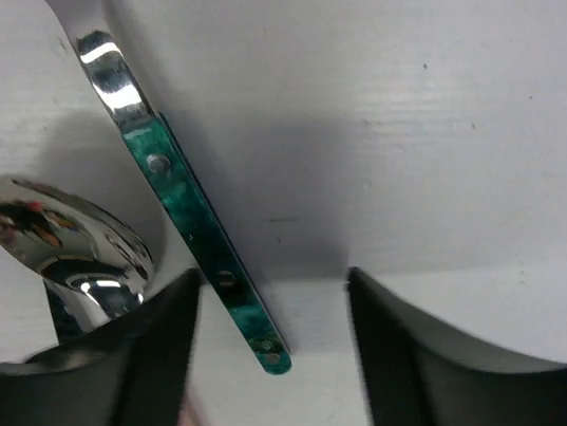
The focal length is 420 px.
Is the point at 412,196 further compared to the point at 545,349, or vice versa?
the point at 545,349

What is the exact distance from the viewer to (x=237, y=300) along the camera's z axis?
5.84 inches

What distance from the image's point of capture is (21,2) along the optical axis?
0.339 feet

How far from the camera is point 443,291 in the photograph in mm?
163

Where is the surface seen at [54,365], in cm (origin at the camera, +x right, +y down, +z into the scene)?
(-3.6, 2.4, 6.5)

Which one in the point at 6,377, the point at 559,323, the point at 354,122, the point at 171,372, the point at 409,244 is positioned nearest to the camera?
the point at 6,377

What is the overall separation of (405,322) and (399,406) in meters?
0.017

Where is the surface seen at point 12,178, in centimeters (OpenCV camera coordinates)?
(-8.4, -1.1, 12.7)

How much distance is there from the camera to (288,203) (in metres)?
0.138

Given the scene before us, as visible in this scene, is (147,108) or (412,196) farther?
(412,196)

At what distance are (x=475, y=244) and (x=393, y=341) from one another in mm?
79

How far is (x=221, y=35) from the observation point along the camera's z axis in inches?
4.35

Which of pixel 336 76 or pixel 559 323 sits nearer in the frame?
pixel 336 76

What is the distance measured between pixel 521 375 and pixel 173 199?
0.101m

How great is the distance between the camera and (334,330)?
17.0 cm

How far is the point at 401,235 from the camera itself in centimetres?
14.8

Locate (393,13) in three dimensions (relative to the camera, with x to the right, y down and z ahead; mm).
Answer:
(29, -53, 111)

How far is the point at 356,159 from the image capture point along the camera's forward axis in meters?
0.132

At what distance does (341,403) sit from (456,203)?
0.369ft

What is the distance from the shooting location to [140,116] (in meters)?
0.112

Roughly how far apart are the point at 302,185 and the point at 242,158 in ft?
0.071

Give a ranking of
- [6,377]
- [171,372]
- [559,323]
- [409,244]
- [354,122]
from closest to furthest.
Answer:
1. [6,377]
2. [171,372]
3. [354,122]
4. [409,244]
5. [559,323]

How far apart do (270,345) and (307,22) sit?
0.379 ft
